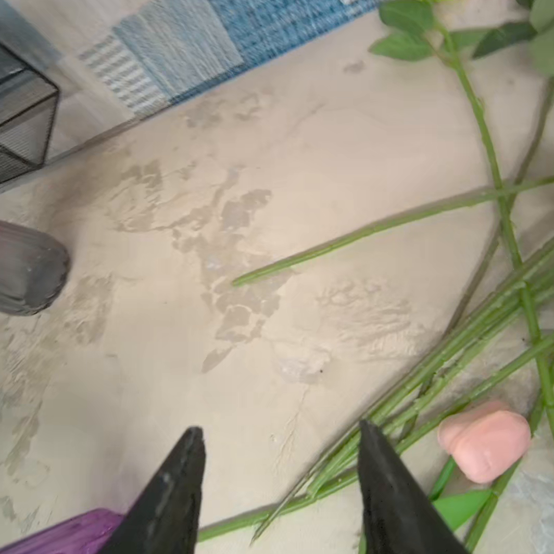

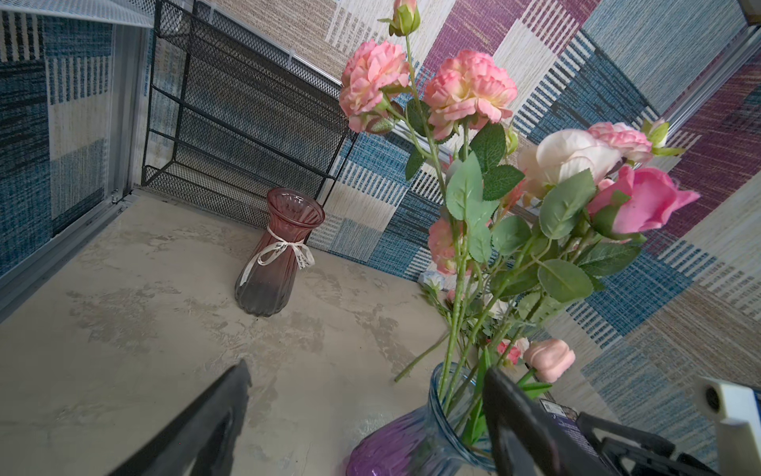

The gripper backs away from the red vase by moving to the right.
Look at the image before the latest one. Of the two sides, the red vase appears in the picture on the left.
